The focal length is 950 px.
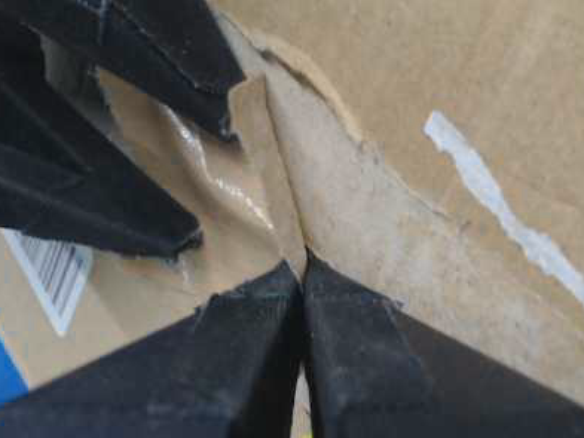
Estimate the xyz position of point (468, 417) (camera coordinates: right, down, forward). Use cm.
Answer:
(1.4, 1.6, 7.4)

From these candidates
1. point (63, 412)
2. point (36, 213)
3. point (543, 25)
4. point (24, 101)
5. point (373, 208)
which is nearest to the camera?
point (63, 412)

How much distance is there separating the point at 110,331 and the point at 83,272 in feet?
0.059

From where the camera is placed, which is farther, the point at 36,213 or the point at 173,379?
the point at 36,213

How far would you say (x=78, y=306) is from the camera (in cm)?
23.7

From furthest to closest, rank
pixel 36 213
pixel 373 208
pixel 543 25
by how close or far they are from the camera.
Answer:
pixel 36 213
pixel 373 208
pixel 543 25

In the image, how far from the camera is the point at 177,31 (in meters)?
0.174

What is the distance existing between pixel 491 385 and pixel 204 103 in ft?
0.343

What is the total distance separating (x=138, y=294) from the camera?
214 millimetres

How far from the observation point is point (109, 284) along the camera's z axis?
0.735ft

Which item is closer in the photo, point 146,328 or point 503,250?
point 503,250

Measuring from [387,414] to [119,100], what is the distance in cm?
14.3

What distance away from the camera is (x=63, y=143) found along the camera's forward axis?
8.03 inches

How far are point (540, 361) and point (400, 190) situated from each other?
0.118 ft

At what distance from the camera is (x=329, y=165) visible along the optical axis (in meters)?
0.168

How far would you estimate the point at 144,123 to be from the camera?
0.200 meters

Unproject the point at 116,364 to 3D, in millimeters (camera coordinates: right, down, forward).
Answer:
(-17, 14, 91)

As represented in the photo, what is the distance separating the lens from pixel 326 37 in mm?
163

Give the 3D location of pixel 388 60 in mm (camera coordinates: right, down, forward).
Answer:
(16, -26, 153)

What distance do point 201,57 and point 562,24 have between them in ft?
0.231

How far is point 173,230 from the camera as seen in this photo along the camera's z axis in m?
0.191

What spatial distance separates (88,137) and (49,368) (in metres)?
0.077

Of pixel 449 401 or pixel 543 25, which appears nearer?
pixel 449 401
